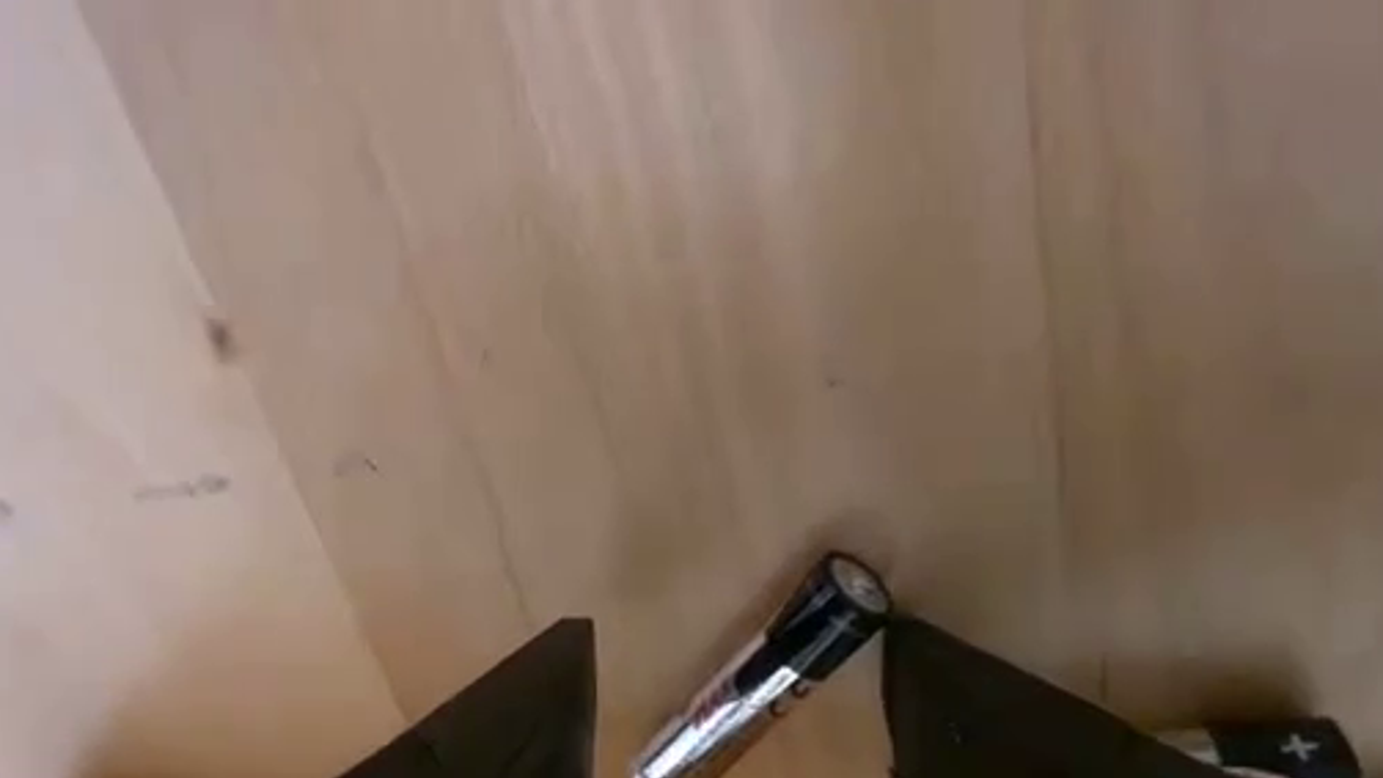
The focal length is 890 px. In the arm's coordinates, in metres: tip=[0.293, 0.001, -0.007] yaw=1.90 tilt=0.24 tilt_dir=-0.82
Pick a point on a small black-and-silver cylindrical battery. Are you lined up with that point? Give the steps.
Small black-and-silver cylindrical battery: at (760, 685)
Where the gripper would land: (763, 656)
Gap right in the image ≈ 0.000 m
Gap up in the image ≈ 0.001 m
Image right, in the arm's axes = (cos(yaw), sin(yaw)) = (cos(1.90), sin(1.90)) = (-0.323, 0.946)
Image up, in the arm's axes = (-sin(yaw), cos(yaw)) = (-0.946, -0.323)
Move = gap right × image right + gap up × image up = 0.000 × (-0.323, 0.946) + 0.001 × (-0.946, -0.323) = (-0.001, 0.000) m
Goal = tip + move = (0.293, 0.001) + (-0.001, 0.000) = (0.292, 0.001) m
Distance to move = √((-0.001)² + 0.000²) = 0.001 m
Lined up (within 0.02 m)? 0.001 < 0.02, so yes
